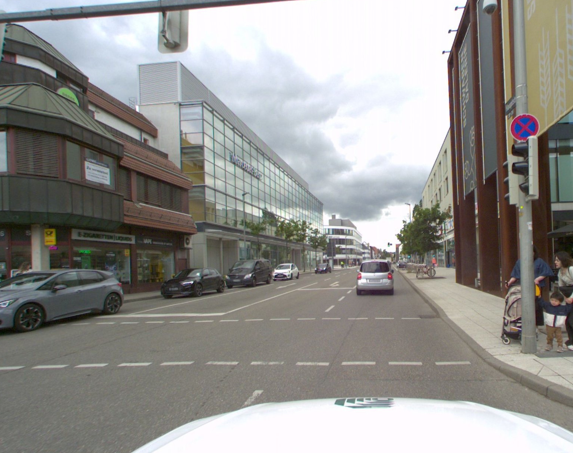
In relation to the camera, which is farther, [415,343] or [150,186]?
[150,186]

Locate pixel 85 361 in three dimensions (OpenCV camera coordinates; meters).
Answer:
(-3.17, 2.20, 6.48)

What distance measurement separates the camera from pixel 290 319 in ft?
30.5

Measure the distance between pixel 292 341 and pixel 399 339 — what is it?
79.9 inches

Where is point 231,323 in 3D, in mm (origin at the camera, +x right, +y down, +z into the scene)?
(-1324, 2467, 9505)

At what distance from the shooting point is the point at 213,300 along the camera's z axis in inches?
615

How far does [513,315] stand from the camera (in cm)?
545

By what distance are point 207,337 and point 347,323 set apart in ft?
10.2

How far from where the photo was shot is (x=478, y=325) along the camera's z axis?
6866 mm

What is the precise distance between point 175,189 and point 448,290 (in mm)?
20641

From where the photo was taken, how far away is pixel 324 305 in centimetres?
1194

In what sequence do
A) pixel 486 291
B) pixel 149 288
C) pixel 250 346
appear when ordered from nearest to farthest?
pixel 250 346
pixel 486 291
pixel 149 288

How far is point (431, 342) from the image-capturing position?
19.7 ft

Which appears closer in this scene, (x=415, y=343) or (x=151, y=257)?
(x=415, y=343)

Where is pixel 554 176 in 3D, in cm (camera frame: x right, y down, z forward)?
(1600, -306, 1914)

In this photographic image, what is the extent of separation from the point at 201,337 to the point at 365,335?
11.2 ft

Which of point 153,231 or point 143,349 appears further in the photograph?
point 153,231

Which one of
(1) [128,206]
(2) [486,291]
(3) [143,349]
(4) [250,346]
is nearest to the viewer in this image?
(4) [250,346]

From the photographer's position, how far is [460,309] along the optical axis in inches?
353

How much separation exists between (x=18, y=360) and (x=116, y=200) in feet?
44.6

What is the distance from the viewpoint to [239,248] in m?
43.5

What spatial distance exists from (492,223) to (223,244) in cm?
3375

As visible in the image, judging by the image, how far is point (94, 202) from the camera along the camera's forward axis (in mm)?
18459
